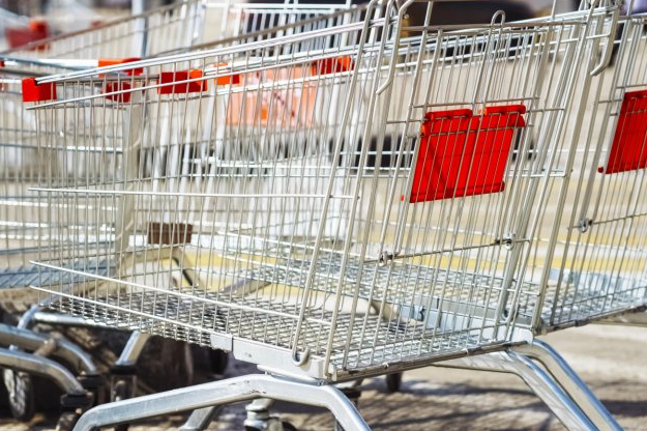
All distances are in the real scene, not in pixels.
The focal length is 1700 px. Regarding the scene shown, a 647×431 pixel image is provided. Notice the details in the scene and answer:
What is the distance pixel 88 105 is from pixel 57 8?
18433 millimetres

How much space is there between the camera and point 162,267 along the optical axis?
5.04m

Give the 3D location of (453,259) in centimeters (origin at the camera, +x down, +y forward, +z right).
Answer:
(13, 508, 39)

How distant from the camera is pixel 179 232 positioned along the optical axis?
498 cm

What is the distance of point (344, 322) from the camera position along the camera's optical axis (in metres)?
4.50

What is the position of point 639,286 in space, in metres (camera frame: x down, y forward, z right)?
(0.21, 5.14, 0.94)

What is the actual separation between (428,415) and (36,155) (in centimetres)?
176

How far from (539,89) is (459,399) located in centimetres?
235

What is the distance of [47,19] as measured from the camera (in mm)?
17952

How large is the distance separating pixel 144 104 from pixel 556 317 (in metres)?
1.34

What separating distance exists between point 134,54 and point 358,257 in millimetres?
3960

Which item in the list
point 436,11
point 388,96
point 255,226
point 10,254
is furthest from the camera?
point 436,11

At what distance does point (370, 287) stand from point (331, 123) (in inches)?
34.2

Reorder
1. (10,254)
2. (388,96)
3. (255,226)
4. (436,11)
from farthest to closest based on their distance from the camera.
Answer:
(436,11) → (10,254) → (255,226) → (388,96)

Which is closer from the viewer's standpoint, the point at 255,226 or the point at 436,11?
the point at 255,226

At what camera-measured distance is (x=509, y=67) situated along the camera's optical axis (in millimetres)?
4580

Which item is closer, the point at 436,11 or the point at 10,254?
the point at 10,254

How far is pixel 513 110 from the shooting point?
4495 millimetres

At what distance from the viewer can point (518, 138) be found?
4.63 metres

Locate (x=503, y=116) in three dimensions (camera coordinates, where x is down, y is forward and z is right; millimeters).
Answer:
(-258, 4486, 470)

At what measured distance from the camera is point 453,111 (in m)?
4.41

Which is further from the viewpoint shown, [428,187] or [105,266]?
[105,266]

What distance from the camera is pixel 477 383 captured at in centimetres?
688
